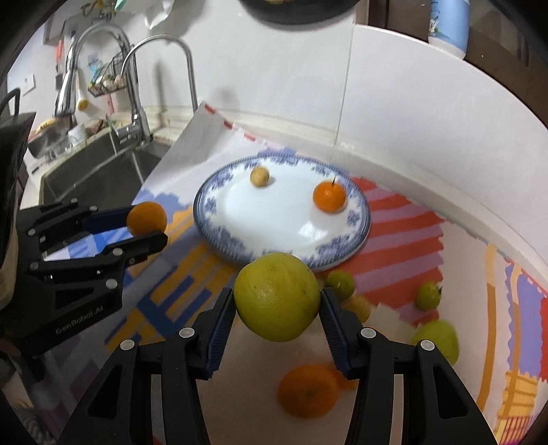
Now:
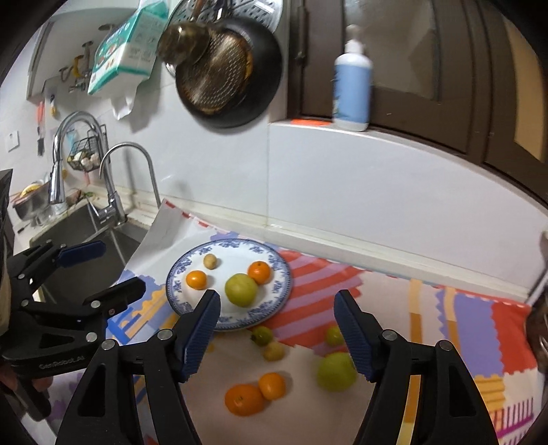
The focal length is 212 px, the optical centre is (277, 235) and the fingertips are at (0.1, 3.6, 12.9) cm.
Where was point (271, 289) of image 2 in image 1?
[345, 221]
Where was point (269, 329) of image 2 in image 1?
[348, 275]
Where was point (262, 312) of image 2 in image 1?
[335, 250]
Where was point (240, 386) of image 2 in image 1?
[307, 371]
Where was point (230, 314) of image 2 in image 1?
[288, 249]
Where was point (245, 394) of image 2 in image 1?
[317, 385]
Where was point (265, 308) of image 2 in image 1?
[340, 246]
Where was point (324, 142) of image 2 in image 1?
[418, 57]
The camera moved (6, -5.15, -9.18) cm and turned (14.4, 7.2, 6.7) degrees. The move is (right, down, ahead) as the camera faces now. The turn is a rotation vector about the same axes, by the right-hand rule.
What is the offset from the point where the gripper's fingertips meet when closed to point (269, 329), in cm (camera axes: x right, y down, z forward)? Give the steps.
In image 1: (348, 275)
Lens distortion: small
With the camera's turn undone = (348, 275) rotated by (-14.4, -7.2, -6.7) degrees = (331, 324)
Shift in x = 331 − 269 = 62 px
Pixels from centre = 331 − 277 = 54 px
Depth = (focal length × move right − pixels from centre × move ahead) ÷ shift = (212 × 6 − 54 × (-9.18)) ÷ 62 = (1272 − (-495.72)) ÷ 62 = 1767.72 ÷ 62 = 28.5 cm
Right of the camera ≈ -1.2 cm
Down from the camera ≈ 13.6 cm
Offset = (right, down, depth) − fingertips = (-1.2, 13.6, 28.5) − (0.1, 3.6, 12.9) = (-1.3, 10.0, 15.6) cm
Between the fingers? no
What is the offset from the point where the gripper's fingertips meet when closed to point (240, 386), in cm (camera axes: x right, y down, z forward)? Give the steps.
In image 1: (307, 371)
Lens distortion: too large to triangulate
Depth ≈ 18.6 cm
Right of the camera ≈ -4.1 cm
Down from the camera ≈ 16.6 cm
Offset = (right, down, depth) − fingertips = (-4.1, 16.6, 18.6) − (0.1, 3.6, 12.9) = (-4.2, 13.0, 5.7) cm
Between the fingers? no
